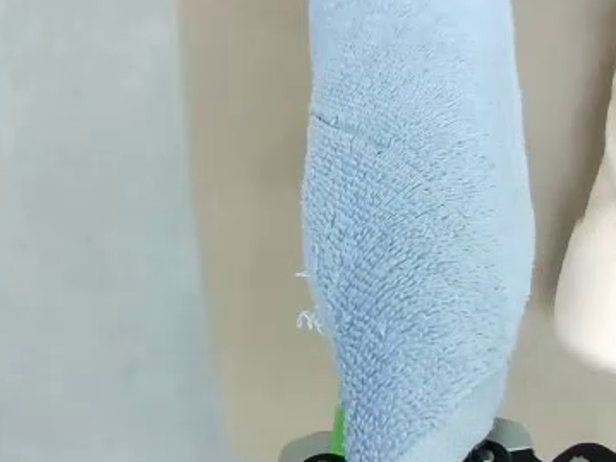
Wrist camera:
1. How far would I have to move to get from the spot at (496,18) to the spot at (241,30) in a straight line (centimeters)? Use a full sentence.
The straight-line distance between the spot at (496,18) and the spot at (241,30) is 27.5 centimeters.
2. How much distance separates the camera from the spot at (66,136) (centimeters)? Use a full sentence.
Along the camera's viewing axis, the spot at (66,136) is 141.2 centimeters out.
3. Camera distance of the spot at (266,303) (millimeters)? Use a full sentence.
Along the camera's viewing axis, the spot at (266,303) is 463 millimeters out.
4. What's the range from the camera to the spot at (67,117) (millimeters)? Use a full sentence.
From the lens, the spot at (67,117) is about 1394 millimeters away.
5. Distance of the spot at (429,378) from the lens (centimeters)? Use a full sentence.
Seen from the camera, the spot at (429,378) lies at a depth of 11.2 centimeters.
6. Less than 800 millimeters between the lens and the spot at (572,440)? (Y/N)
Y.
